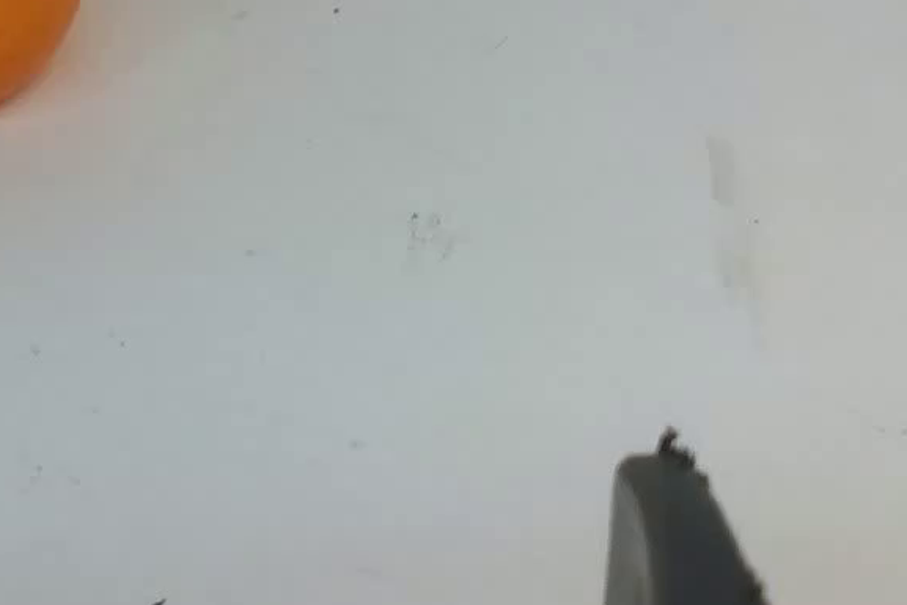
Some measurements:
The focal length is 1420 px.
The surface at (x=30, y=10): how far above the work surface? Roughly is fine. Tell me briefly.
It's 3 centimeters up.
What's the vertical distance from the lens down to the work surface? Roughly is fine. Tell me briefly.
It's 22 centimeters up.
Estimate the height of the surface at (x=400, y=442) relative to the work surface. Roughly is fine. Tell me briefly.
It's 0 centimeters up.
